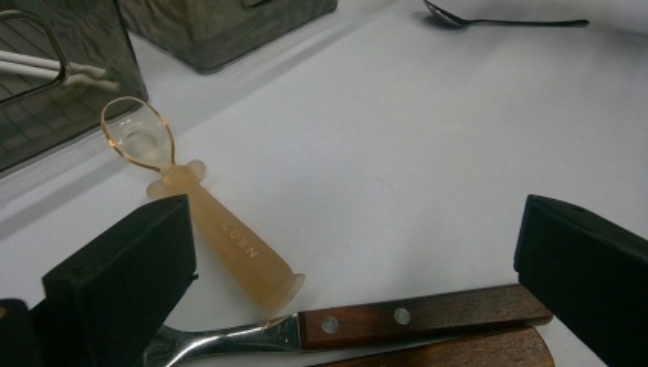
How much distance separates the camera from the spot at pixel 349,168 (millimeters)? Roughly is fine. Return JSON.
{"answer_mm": 177}
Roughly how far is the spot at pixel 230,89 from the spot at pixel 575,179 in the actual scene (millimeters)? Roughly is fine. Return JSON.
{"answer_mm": 213}
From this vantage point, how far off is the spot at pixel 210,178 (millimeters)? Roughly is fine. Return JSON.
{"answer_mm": 163}
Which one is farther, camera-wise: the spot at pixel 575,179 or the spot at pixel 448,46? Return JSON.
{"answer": "spot at pixel 448,46"}
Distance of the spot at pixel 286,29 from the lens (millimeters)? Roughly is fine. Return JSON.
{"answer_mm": 249}
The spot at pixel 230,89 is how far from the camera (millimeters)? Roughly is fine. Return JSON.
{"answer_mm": 207}
